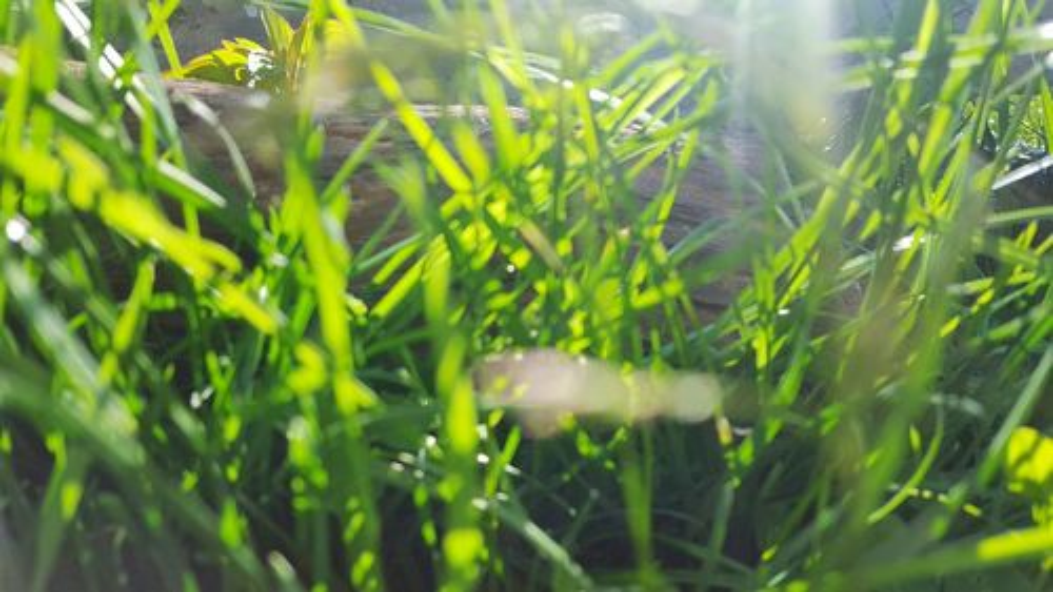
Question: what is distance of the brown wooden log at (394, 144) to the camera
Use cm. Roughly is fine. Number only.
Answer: 112

